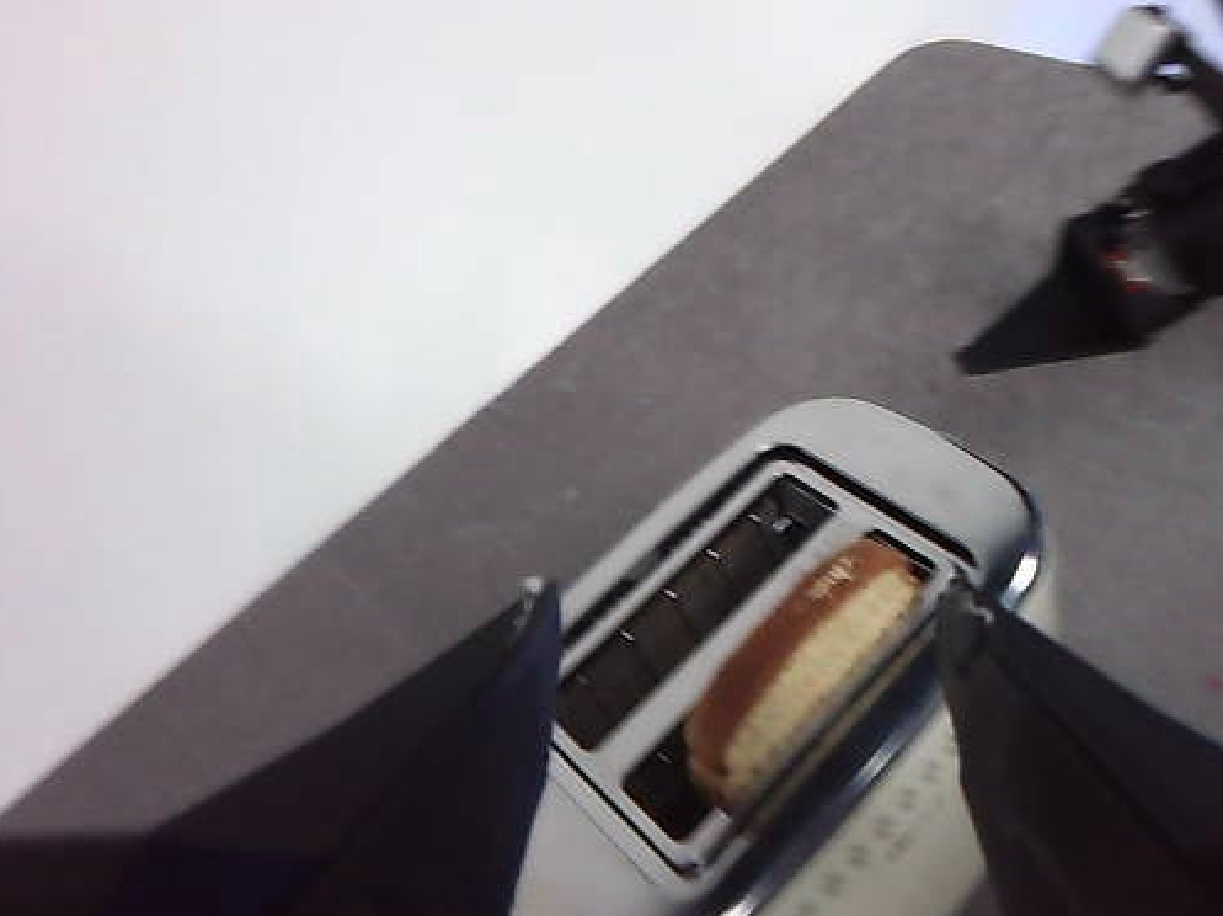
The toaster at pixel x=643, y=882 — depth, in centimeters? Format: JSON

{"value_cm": 38}

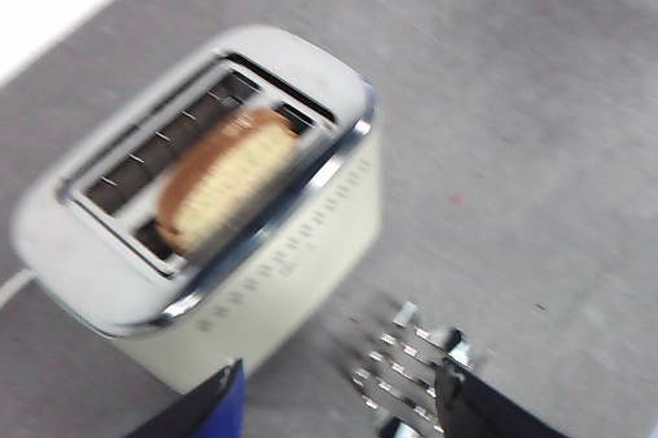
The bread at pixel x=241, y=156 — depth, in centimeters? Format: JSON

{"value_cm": 37}

